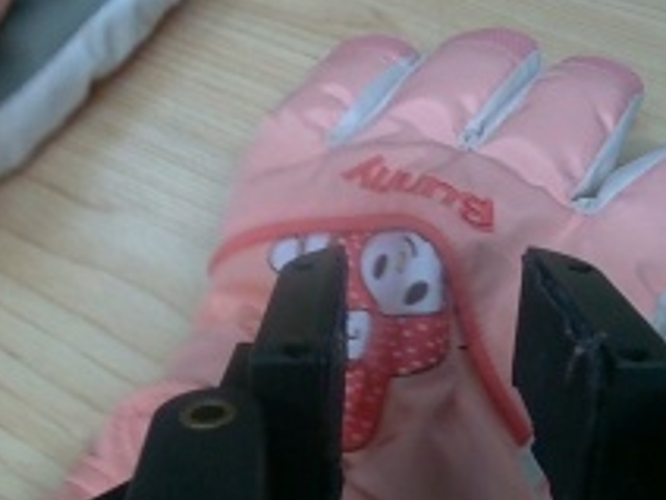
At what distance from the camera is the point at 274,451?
0.249ft

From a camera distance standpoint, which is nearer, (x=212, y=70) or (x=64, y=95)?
(x=64, y=95)

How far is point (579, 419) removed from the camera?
0.078 meters

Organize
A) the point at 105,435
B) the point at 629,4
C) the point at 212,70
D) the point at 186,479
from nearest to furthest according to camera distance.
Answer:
the point at 186,479
the point at 105,435
the point at 212,70
the point at 629,4

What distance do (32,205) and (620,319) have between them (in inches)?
5.93

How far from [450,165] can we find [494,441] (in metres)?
0.065

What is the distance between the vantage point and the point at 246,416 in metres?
0.071

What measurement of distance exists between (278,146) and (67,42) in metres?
0.058

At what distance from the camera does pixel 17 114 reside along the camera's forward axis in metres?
0.170

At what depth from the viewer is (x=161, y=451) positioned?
0.215 ft

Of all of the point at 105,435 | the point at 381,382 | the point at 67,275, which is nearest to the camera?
the point at 381,382

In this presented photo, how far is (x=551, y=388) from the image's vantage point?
0.088 m

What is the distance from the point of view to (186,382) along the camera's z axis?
141mm

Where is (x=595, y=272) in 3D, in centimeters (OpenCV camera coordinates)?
(3.7, 0.3, 9.5)

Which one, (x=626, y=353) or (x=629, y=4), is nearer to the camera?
(x=626, y=353)

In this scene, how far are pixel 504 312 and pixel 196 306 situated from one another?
0.249 feet

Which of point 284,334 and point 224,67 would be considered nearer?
point 284,334

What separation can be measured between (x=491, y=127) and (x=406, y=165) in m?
0.029

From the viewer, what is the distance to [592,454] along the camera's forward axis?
0.246 feet

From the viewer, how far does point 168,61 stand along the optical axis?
7.96 inches

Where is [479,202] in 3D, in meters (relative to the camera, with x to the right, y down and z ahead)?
(0.032, -0.010, 0.149)

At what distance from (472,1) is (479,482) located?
0.158 m

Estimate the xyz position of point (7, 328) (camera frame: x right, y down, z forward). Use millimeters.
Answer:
(-77, 19, 165)
